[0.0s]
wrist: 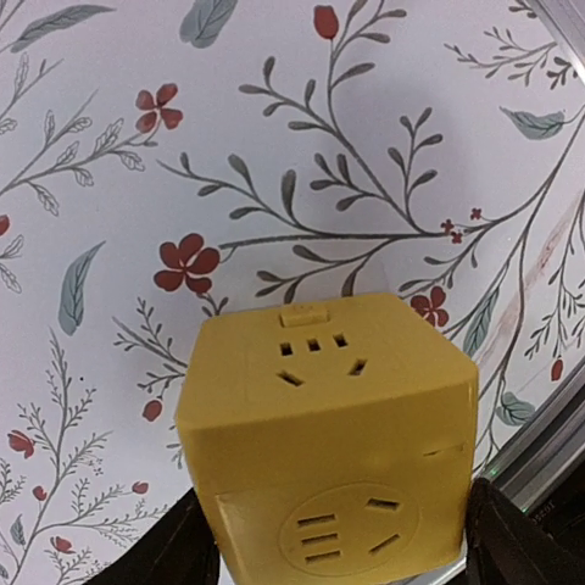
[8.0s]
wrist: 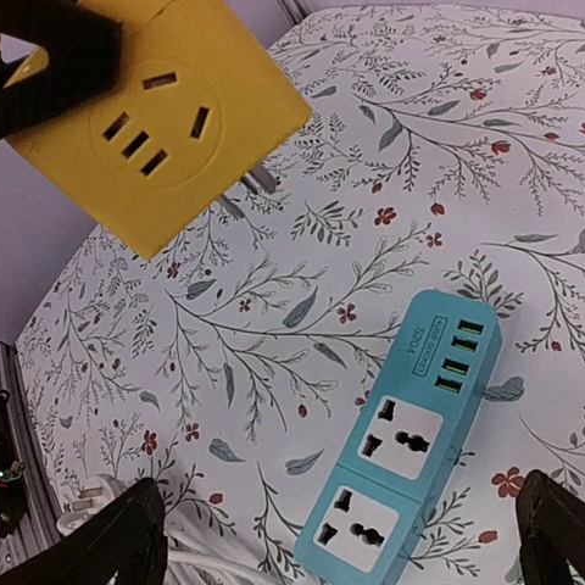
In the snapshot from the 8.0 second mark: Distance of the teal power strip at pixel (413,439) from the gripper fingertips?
3.9 inches
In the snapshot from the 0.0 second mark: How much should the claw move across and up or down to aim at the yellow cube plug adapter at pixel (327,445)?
0.1 inches left and 1.2 inches up
